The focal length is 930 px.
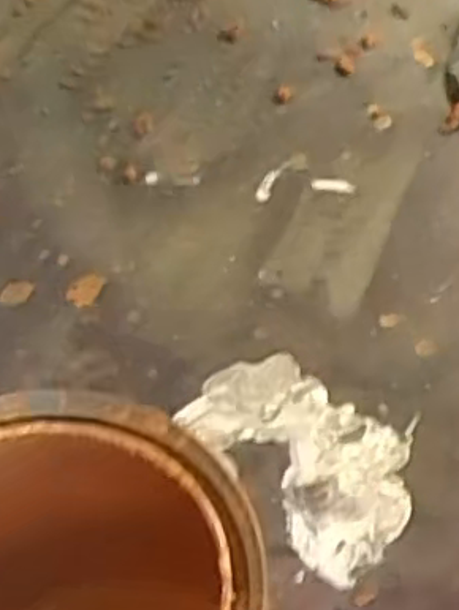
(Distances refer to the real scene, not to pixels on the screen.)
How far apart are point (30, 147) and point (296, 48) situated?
0.842ft

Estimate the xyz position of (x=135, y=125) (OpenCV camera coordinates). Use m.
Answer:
(-0.079, -0.148, 0.821)

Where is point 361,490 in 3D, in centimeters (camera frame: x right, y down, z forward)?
(8.1, 11.4, 56.0)

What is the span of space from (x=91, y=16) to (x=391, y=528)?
62.3 cm

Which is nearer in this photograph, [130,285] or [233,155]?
[130,285]

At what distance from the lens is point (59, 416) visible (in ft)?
1.19

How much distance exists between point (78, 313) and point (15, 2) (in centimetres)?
44.2

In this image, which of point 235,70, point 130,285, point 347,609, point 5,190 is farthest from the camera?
point 235,70

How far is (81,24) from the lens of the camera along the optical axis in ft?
3.11

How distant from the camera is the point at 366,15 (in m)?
0.91

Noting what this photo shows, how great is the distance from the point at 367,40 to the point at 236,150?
17.9 cm

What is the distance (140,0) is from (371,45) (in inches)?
9.35

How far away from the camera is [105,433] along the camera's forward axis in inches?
14.07

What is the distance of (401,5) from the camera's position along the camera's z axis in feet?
3.01

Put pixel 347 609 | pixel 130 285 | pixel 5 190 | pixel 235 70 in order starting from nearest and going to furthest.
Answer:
pixel 347 609
pixel 130 285
pixel 5 190
pixel 235 70

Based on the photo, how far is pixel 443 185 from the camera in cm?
74.7

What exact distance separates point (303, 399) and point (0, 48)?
49.6cm

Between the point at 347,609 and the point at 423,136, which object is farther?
the point at 423,136

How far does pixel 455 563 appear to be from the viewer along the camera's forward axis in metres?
0.52

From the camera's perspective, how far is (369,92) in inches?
33.01

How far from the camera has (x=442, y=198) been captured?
737 millimetres

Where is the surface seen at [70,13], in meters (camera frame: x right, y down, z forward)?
(-0.153, -0.277, 0.960)

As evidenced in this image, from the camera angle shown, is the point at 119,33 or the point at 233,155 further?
the point at 119,33
